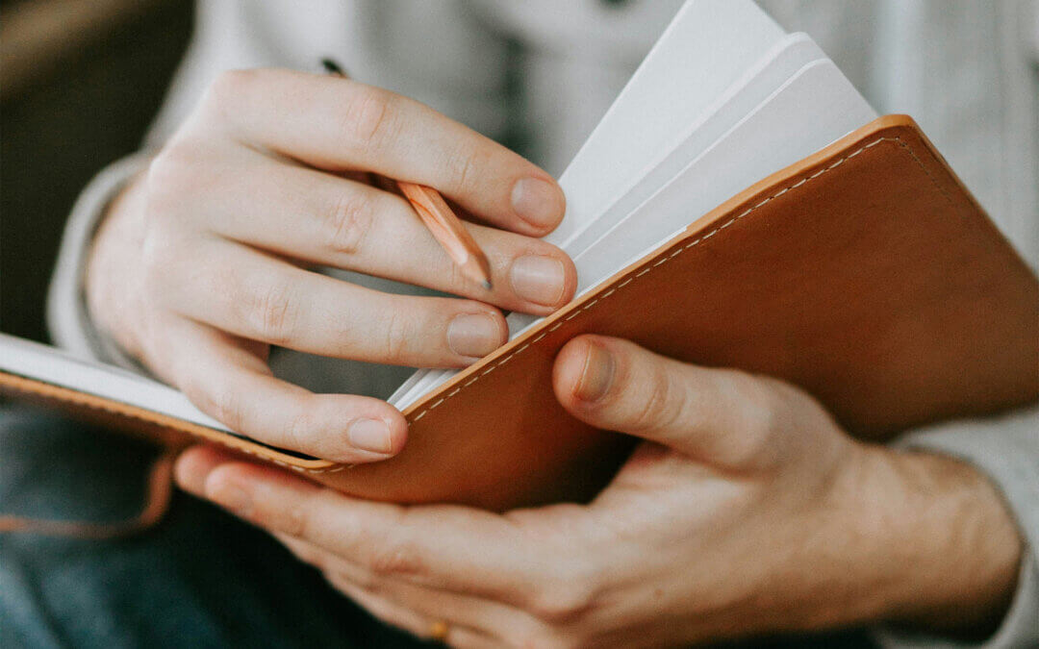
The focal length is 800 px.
<question>From the camera's point of view, how much farther is the spot at pixel [78, 540] than the spot at pixel [350, 345] in m?</question>
<answer>Around 0.073m.</answer>
<question>i need the depth for the wooden pencil at [440, 218]
(Unit: m)</question>
<answer>Around 0.189m.</answer>
<question>how far away is the spot at pixel [233, 409] from the camera in this shot
(Unit: m)</question>
<answer>Around 0.196m.</answer>
<question>what depth is the spot at pixel [822, 545] at
(Unit: m)</question>
<answer>Around 0.241m.</answer>
<question>Estimate the distance that separates the wooden pencil at [440, 218] and the spot at pixel [233, 409]. (Unit: m)</question>
<answer>Around 0.069m.</answer>
<question>dist the spot at pixel [350, 345] to the spot at pixel [822, 545] in m?</question>
<answer>Around 0.152m.</answer>
